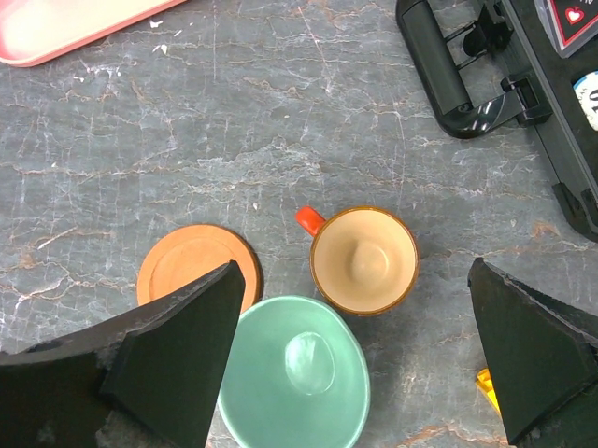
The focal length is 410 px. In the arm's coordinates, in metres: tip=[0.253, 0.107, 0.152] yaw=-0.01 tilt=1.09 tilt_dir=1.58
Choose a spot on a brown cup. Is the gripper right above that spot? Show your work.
Brown cup: pixel (363, 252)
Spot straight below the gripper: (364, 284)
Gap right in the image ≈ -0.001 m
Gap up in the image ≈ 0.019 m
Image right, in the arm's axes = (cos(yaw), sin(yaw)) = (cos(-0.01), sin(-0.01)) = (1.000, -0.010)
Image up, in the arm's axes = (-sin(yaw), cos(yaw)) = (0.010, 1.000)
Move = gap right · image right + gap up · image up = -0.001 · (1.000, -0.010) + 0.019 · (0.010, 1.000) = (-0.001, 0.019) m
Goal = tip + move = (0.253, 0.107) + (-0.001, 0.019) = (0.252, 0.126) m
Length of the move = √((-0.001)² + 0.019²) = 0.019 m
Lined up (within 0.02 m)? 0.019 < 0.02, so yes
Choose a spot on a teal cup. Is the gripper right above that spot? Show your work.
Teal cup: pixel (293, 396)
Spot straight below the gripper: (364, 284)
Gap right in the image ≈ -0.050 m
Gap up in the image ≈ -0.073 m
Image right, in the arm's axes = (cos(yaw), sin(yaw)) = (cos(-0.01), sin(-0.01)) = (1.000, -0.010)
Image up, in the arm's axes = (-sin(yaw), cos(yaw)) = (0.010, 1.000)
Move = gap right · image right + gap up · image up = -0.050 · (1.000, -0.010) + (-0.073) · (0.010, 1.000) = (-0.051, -0.072) m
Goal = tip + move = (0.253, 0.107) + (-0.051, -0.072) = (0.202, 0.035) m
Length of the move = √((-0.051)² + (-0.072)²) = 0.088 m
Lined up (within 0.02 m)? 0.088 ≥ 0.02, so no
